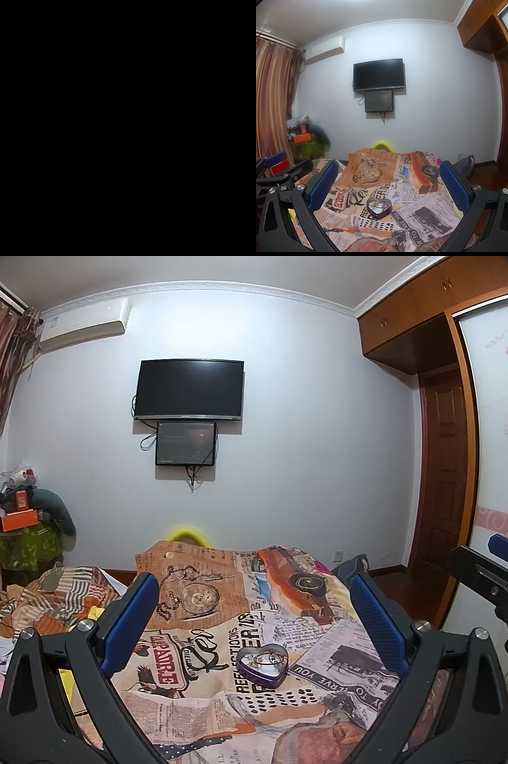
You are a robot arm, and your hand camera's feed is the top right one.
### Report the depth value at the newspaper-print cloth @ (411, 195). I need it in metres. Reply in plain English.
Roughly 0.47 meters from the viewpoint.

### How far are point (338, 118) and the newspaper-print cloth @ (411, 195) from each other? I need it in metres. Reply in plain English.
1.65 meters or so.

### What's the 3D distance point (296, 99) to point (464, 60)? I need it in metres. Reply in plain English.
I get 3.15 meters.

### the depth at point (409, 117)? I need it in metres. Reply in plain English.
It's 1.63 meters away.

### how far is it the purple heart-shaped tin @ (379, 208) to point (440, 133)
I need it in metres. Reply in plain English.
My estimate is 1.48 meters.

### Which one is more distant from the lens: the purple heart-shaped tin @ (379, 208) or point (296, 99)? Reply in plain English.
Farther: point (296, 99)

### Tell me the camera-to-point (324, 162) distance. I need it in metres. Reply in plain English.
It's about 1.21 meters away.

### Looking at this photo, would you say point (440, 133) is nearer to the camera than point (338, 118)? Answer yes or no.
Yes

